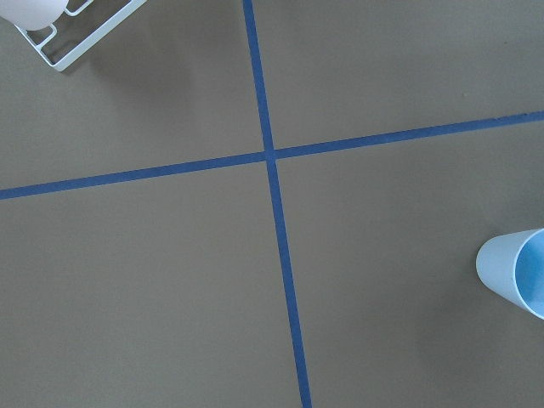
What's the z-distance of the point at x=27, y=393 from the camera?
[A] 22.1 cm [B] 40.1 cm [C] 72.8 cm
[B] 40.1 cm
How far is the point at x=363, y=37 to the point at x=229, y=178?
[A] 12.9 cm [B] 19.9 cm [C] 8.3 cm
[B] 19.9 cm
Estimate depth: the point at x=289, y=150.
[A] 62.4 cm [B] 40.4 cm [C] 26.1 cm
[B] 40.4 cm
